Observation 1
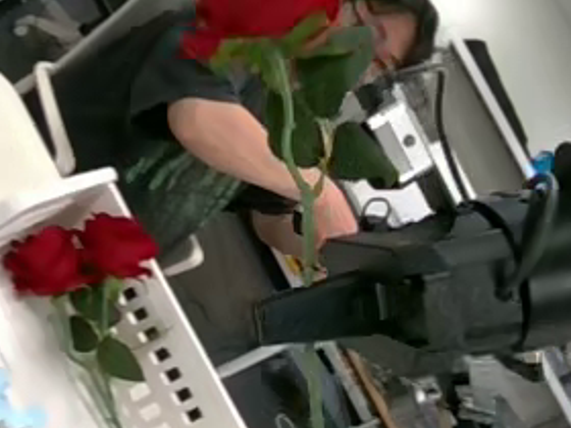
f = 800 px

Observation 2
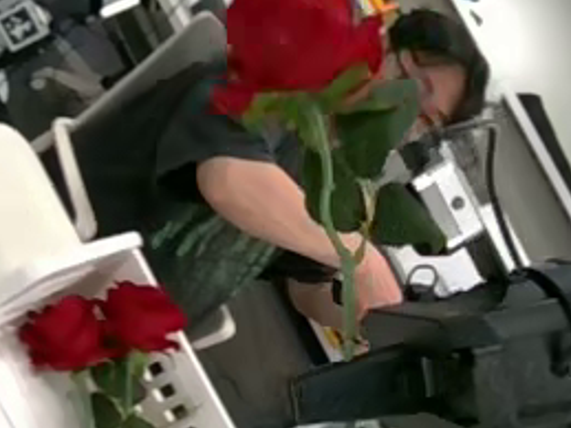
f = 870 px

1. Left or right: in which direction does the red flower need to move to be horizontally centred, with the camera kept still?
right
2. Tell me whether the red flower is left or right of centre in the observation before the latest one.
left
